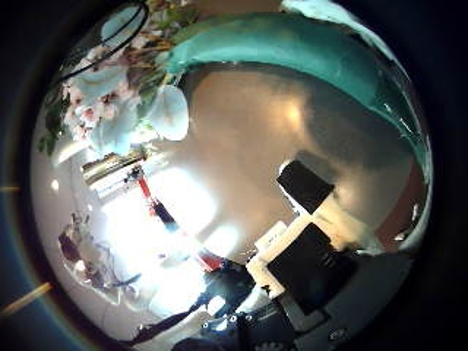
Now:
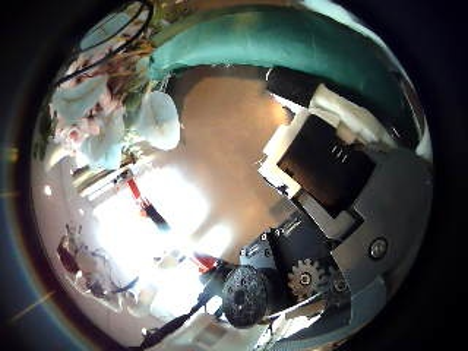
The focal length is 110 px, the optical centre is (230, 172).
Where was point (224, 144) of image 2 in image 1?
[233, 135]
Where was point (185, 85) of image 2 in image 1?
[194, 79]
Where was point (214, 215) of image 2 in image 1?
[221, 216]
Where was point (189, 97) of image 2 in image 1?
[198, 90]
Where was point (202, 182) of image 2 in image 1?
[210, 177]
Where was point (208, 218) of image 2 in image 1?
[215, 218]
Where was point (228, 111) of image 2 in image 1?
[238, 102]
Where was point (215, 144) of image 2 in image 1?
[224, 136]
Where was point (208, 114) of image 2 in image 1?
[217, 106]
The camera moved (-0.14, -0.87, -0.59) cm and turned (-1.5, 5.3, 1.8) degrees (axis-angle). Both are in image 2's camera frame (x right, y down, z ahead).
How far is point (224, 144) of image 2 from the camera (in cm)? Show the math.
Match in image 1: (233, 135)
Lens distortion: small
Without the rotation = (233, 135) rotated by (1.5, -5.3, -1.8) degrees = (222, 132)
Disparity in y = 132 - 144 = -12 px
Pixels from centre = 132 - 172 = -40 px
Depth = (focal length · move down - pixels from centre · move ahead) / disparity = (110 · (-0.87) - (-40) · (-0.59)) / (-12) = (-95.7 - 23.6) / (-12) = -119.3 / (-12) = 9.9 cm
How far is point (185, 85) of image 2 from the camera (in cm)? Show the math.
Match in image 1: (194, 79)
Lens distortion: too large to triangulate
Depth by eye ≈ 9.3 cm
